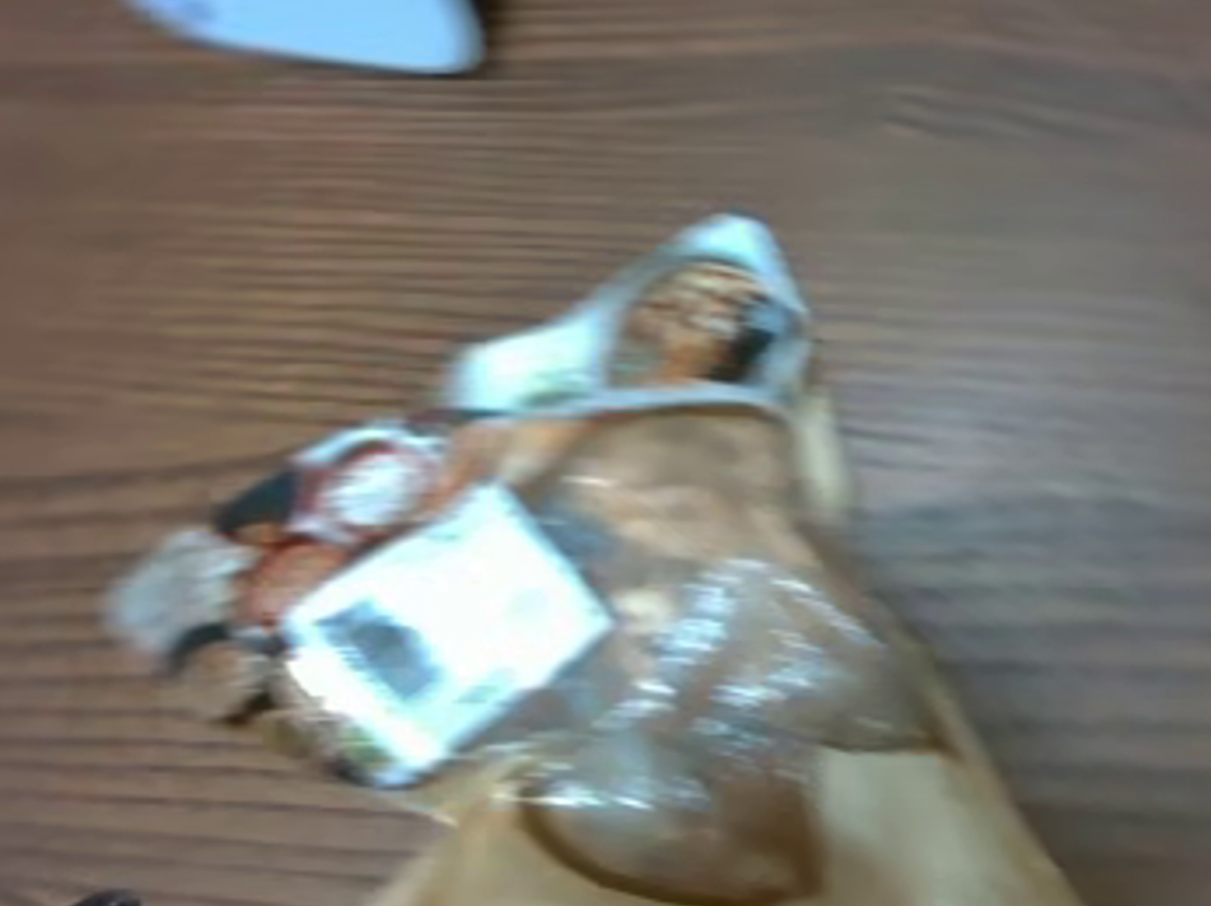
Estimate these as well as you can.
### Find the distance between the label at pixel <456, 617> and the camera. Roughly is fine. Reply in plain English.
Close to 218 millimeters.

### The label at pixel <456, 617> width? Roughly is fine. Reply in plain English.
Looks like 51 millimeters.

